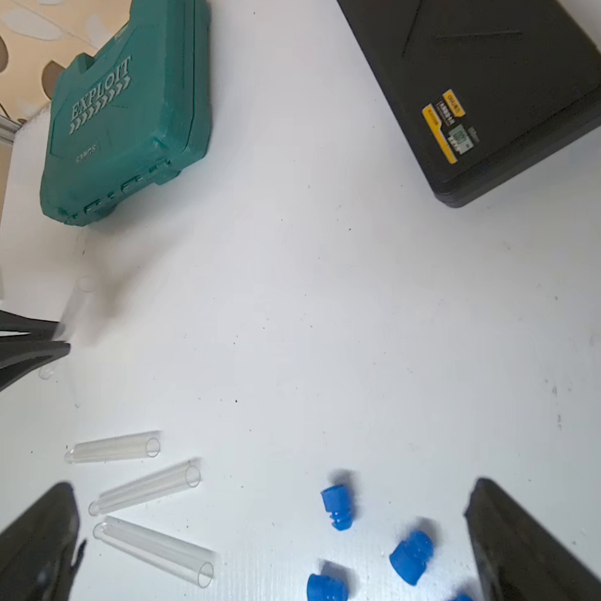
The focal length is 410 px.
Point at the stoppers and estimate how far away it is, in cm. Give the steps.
Pixel: (408, 555)
Edge pixels: (399, 575), (429, 536)
Span in pixels = √((429 - 399)² + (575 - 536)²) = 49 px
Actual span ≈ 2.4 cm
Distance from the camera = focal length × actual span / span in pixels = 410 × 2.4 / 49 = 20.1 cm
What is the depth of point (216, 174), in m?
0.380
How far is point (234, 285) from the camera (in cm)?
34.1
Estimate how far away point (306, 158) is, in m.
0.318
